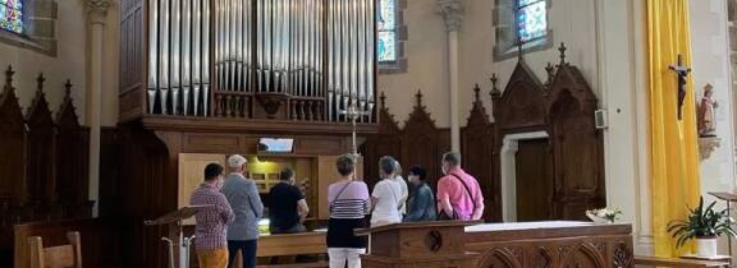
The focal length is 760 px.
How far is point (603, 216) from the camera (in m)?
6.72
